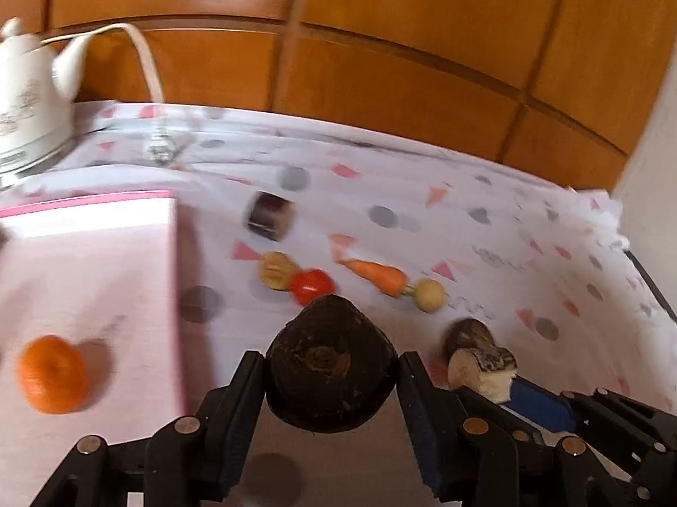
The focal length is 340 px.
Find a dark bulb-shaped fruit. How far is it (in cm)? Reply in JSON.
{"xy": [330, 376], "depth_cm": 10.3}
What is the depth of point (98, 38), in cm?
31.6
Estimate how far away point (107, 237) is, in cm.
23.2
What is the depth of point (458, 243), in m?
0.353
